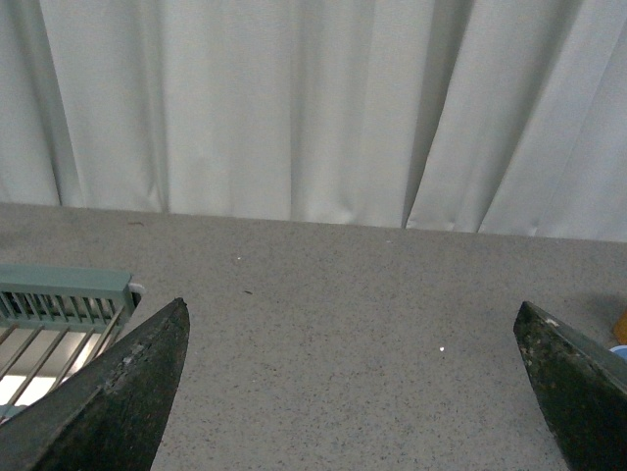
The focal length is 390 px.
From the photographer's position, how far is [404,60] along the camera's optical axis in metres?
0.504

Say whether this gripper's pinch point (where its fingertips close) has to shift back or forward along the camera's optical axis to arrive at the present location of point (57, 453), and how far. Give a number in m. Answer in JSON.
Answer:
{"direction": "back", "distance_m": 0.045}

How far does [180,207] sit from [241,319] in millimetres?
274

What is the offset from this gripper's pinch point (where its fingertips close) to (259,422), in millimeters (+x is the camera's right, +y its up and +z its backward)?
(-61, -149, -260)

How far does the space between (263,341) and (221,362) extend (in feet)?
0.166

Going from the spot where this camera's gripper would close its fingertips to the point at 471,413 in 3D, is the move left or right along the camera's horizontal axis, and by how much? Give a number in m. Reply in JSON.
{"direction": "right", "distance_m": 0.147}

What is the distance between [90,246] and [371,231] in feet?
1.417

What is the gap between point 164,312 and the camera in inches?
3.54

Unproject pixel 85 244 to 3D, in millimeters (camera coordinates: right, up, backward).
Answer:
(-336, -4, -574)

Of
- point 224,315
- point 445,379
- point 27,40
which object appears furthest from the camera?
point 27,40

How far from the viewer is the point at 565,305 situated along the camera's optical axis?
1.738ft

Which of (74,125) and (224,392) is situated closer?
(224,392)

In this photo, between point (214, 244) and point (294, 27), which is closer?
point (294, 27)

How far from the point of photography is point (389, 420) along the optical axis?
1.223 feet

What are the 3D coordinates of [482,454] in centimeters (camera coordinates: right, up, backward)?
(15.4, -19.3, -35.2)

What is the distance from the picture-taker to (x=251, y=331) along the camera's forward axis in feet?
1.492

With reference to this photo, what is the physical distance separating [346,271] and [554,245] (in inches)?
14.61

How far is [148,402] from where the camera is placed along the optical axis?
7.9 centimetres

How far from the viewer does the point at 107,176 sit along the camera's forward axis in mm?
623

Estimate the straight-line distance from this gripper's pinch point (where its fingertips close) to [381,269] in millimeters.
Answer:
474

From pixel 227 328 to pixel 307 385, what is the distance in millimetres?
118

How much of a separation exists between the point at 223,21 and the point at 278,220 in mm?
299

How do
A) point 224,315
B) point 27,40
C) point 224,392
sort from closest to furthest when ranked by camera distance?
1. point 224,392
2. point 224,315
3. point 27,40

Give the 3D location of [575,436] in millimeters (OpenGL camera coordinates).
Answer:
(54, -40, -79)

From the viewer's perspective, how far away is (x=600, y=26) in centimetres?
47.3

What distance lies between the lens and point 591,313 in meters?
0.520

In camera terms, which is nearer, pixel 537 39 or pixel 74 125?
pixel 537 39
